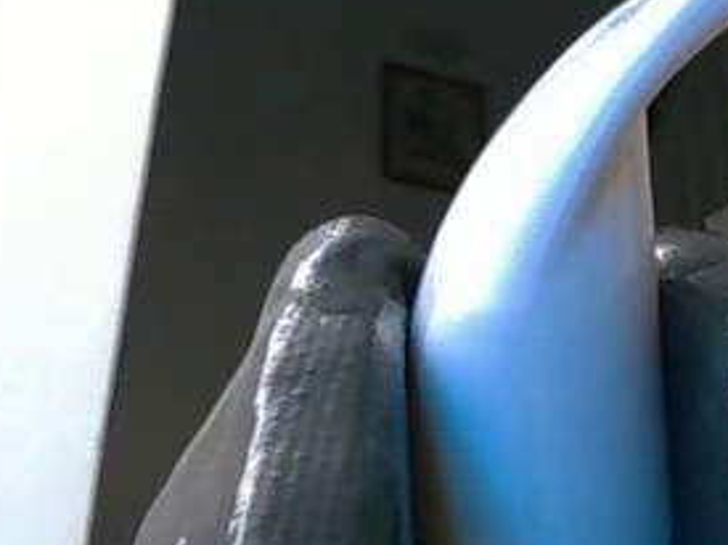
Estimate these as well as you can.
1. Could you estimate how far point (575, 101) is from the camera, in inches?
2.8
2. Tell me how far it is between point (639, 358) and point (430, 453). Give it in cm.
1.7
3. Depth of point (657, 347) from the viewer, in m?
0.078
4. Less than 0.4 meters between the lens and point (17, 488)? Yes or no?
No.
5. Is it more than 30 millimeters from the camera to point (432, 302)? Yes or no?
Yes.
